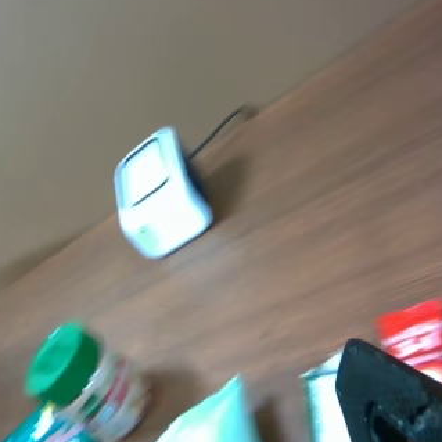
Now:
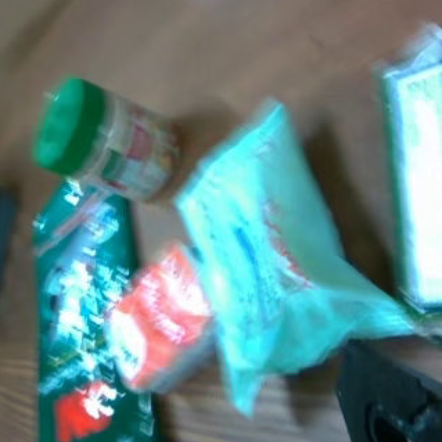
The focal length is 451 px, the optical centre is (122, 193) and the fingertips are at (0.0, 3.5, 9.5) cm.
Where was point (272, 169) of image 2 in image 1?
[230, 428]
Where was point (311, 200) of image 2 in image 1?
out of view
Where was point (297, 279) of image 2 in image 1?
out of view
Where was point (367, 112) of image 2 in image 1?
[300, 396]
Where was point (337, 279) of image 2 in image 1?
out of view
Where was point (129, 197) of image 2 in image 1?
[95, 438]
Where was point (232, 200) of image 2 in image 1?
out of view
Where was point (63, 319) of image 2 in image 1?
out of view
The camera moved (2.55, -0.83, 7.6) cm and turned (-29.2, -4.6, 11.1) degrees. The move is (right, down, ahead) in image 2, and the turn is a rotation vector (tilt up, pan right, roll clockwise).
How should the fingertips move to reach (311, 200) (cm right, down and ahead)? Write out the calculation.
In image 1: out of view, so can't triangulate
Depth by eye ≈ 19.0 cm
Right of the camera = (x - centre x) · depth / focal length = (311 - 122) · 19.0 / 451 = 8.0 cm
Down from the camera = (y - centre y) · depth / focal length = (200 - 193) · 19.0 / 451 = 0.3 cm
Offset = (right, down, depth) - fingertips = (8.0, 0.3, 19.0) - (0.0, 3.5, 9.5) = (8.0, -3.2, 9.5) cm
Is that point where the fingertips would close? no
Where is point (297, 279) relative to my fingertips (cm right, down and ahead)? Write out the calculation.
In image 1: out of view, so can't triangulate
Depth by eye ≈ 16.8 cm
Right of the camera = (x - centre x) · depth / focal length = (297 - 122) · 16.8 / 451 = 6.5 cm
Down from the camera = (y - centre y) · depth / focal length = (279 - 193) · 16.8 / 451 = 3.2 cm
Offset = (right, down, depth) - fingertips = (6.5, 3.2, 16.8) - (0.0, 3.5, 9.5) = (6.5, -0.3, 7.3) cm
Is that point where the fingertips would close? no
